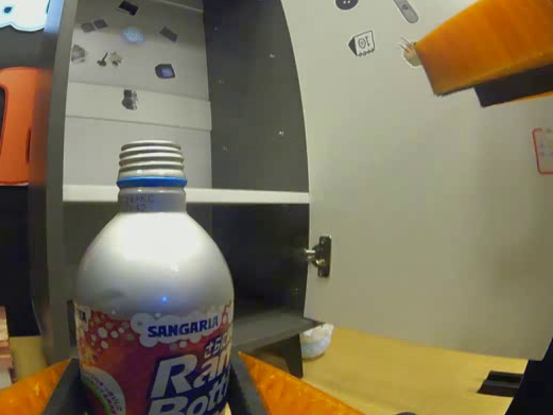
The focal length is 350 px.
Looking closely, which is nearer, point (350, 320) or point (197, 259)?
point (197, 259)

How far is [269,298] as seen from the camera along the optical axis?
0.553 meters

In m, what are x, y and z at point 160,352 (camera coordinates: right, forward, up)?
(-0.032, 0.091, -0.051)

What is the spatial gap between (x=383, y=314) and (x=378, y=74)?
1.100 feet

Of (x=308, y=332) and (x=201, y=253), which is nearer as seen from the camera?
(x=201, y=253)

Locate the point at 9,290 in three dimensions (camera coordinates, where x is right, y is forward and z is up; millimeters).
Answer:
(-541, 525, -208)

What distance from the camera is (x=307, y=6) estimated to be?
470mm

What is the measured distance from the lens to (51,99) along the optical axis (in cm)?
24.1

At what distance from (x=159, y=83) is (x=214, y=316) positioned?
649 millimetres

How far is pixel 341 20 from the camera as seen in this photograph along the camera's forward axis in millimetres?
430

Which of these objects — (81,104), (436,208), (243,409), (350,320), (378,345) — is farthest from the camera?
(378,345)

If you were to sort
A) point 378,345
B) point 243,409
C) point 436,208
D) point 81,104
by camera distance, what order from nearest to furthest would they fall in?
point 243,409
point 436,208
point 81,104
point 378,345

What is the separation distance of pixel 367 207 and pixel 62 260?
14.06 inches

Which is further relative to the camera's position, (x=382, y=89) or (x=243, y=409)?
(x=382, y=89)

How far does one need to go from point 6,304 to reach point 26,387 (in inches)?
25.92

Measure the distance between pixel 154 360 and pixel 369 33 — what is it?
47.8cm

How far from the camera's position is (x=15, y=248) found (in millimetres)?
541

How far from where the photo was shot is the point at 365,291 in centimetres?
42.6

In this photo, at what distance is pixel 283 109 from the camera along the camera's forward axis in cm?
54.4

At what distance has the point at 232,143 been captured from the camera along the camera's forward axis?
2.121ft

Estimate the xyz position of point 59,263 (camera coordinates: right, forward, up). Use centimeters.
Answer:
(-18.2, 24.3, -5.7)

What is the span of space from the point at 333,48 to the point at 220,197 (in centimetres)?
30.5

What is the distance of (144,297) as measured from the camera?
0.090 m
